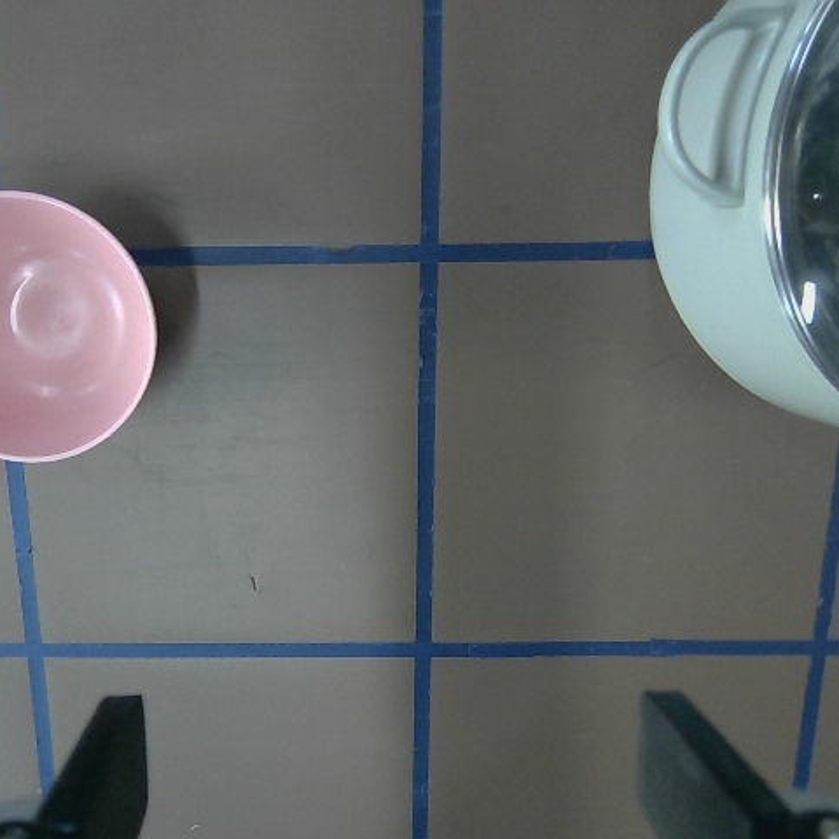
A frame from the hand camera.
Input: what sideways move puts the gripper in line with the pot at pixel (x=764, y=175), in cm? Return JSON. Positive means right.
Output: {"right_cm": 15}
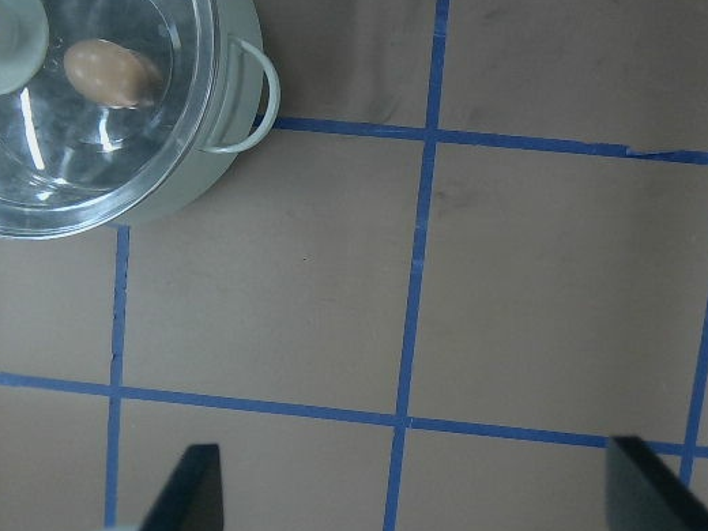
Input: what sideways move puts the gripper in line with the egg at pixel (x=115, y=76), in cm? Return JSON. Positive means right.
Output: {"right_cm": -18}
